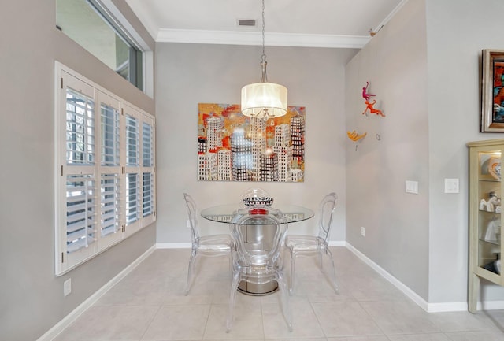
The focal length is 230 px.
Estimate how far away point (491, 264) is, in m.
1.848
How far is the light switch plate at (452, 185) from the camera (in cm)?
199.8
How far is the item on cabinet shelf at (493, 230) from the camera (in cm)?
186.5
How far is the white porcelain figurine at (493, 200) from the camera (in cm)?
183.9
